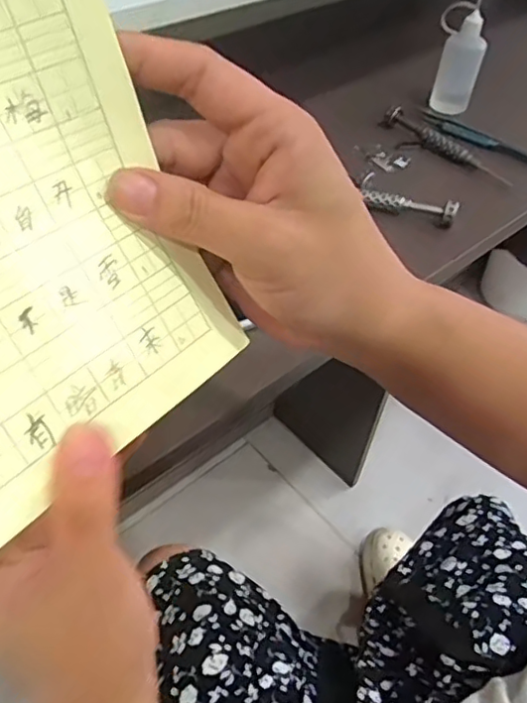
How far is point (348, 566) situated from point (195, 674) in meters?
0.690

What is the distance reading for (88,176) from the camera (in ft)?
0.609

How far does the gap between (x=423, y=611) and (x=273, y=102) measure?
1.778 ft

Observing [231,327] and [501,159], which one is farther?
[501,159]

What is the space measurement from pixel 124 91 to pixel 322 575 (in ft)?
3.555

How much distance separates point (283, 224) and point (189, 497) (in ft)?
3.337

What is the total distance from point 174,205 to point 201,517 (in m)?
1.017

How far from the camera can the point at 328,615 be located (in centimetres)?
108.7

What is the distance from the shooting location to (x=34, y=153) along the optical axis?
0.569 feet

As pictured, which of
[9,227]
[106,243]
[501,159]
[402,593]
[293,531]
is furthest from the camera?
[293,531]

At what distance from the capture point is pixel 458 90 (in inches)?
21.54

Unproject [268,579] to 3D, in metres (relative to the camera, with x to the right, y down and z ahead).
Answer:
(0.008, 0.417, 1.111)

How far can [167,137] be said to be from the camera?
198mm

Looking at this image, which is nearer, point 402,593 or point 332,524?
point 402,593

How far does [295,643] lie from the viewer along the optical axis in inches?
23.16

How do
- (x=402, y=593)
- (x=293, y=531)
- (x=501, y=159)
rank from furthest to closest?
(x=293, y=531) → (x=402, y=593) → (x=501, y=159)

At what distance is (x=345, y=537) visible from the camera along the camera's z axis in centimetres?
119.3

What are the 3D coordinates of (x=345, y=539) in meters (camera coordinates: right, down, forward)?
(0.160, 0.368, 1.190)

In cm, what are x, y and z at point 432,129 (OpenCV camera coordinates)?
(14.5, -19.1, 51.3)

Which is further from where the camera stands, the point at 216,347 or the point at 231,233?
the point at 216,347

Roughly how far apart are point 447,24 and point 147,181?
17.70 inches

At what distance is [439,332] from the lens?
225 mm

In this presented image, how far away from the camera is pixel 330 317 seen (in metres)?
0.203
